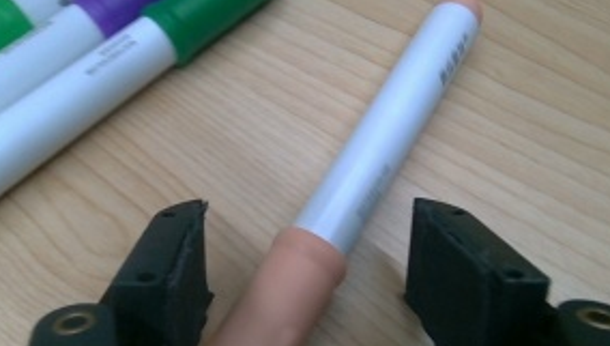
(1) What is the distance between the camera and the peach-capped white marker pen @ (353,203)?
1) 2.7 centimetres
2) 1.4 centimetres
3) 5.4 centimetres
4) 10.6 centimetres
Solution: 4
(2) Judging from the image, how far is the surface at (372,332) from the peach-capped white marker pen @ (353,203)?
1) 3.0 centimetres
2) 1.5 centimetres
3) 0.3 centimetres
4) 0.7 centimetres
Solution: 1
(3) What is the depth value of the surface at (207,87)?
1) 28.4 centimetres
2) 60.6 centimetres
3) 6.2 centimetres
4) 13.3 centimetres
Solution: 4
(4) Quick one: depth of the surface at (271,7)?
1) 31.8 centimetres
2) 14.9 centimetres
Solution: 2
